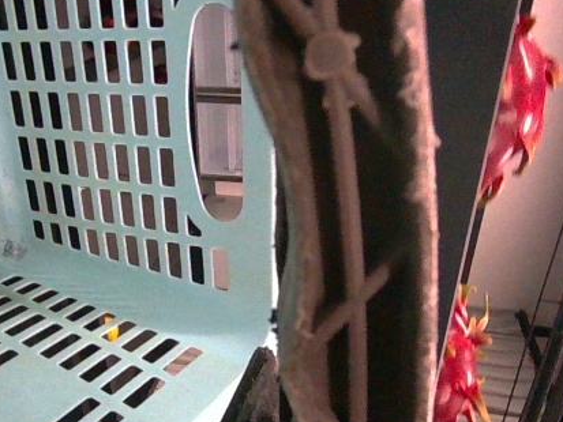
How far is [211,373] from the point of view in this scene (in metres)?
0.27

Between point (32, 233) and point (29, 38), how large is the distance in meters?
0.13

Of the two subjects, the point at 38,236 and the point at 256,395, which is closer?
the point at 256,395

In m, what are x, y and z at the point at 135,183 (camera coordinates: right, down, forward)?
(-0.084, -0.016, 0.311)

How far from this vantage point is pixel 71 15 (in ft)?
0.95

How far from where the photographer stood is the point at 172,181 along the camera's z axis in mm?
296

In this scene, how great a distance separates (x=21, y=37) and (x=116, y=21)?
70mm

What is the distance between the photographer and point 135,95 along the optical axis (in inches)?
11.97

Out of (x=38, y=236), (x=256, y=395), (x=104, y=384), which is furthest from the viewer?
(x=38, y=236)

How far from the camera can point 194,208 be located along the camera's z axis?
11.55 inches

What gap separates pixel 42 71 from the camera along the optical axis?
1.019 feet

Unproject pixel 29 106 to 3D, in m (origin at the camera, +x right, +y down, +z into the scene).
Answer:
(-0.152, -0.063, 0.325)

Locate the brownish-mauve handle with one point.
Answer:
[342,185]

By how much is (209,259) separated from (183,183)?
44 mm

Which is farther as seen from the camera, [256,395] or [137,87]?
[137,87]

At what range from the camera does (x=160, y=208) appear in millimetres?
307

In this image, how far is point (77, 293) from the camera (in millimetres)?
333

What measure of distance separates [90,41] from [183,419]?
202 millimetres
